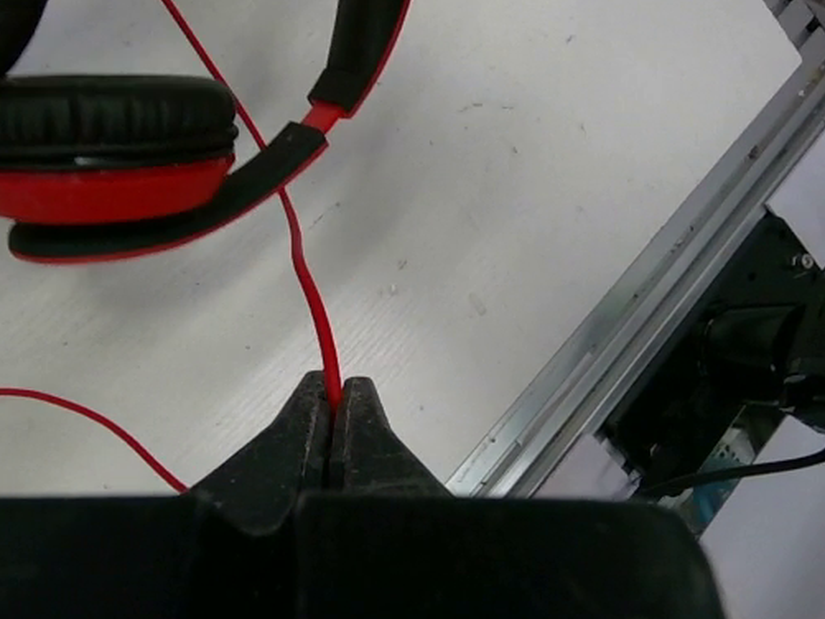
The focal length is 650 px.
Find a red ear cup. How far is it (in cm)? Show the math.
Location: (65, 150)
Edges: (82, 75), (87, 222)
Size in the image = √((87 − 82)² + (222 − 75)²) = 147 px
Real size ≈ 4.0 cm
Depth = focal length × real size ÷ size in the image = 650 × 4.0 ÷ 147 = 17.7 cm
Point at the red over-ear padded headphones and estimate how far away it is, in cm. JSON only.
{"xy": [107, 167], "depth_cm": 17.8}
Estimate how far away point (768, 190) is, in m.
0.44
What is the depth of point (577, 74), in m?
0.40
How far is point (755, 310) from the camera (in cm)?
39.1
